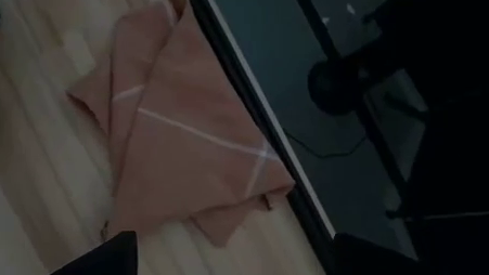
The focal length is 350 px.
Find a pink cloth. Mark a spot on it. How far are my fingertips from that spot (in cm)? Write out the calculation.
Where the fingertips would meet: at (241, 245), depth ≈ 10.9 cm
Pink cloth: at (182, 141), depth ≈ 38.6 cm
Forward = object depth - fingertip depth = 38.6 - 10.9 = 27.7 cm
Right of the fingertips ≈ -3.7 cm
Down from the fingertips ≈ -6.7 cm
Straight-line distance = sqrt(forward^2 + right^2 + down^2) = sqrt(27.7^2 + (-3.7)^2 + (-6.7)^2) = 28.7 cm
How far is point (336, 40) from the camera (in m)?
1.614
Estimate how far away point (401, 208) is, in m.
1.549
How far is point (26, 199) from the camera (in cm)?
34.6
